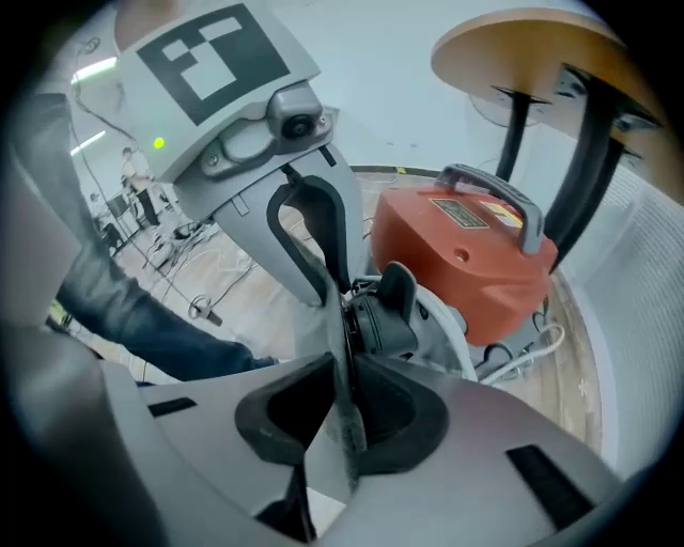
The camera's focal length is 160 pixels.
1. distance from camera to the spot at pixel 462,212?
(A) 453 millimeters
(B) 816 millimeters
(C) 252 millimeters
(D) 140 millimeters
D
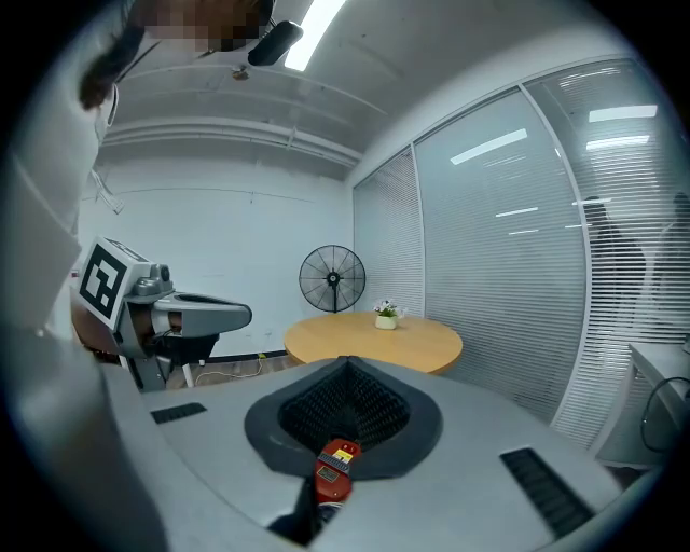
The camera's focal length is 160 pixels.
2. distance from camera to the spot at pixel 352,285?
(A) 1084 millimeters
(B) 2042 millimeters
B
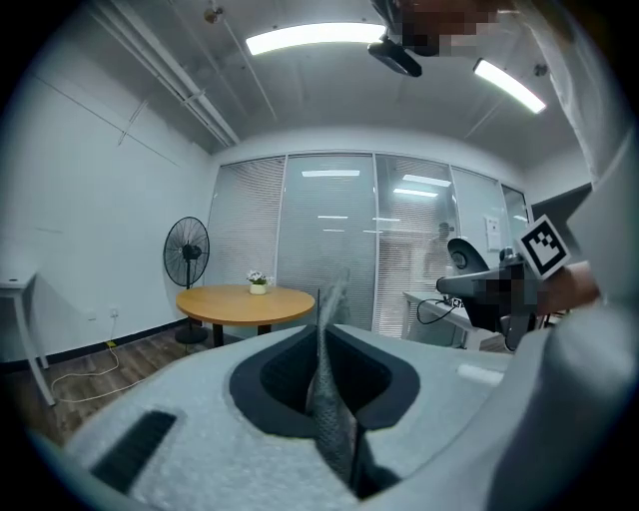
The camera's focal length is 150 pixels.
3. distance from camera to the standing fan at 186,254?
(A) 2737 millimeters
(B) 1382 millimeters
B
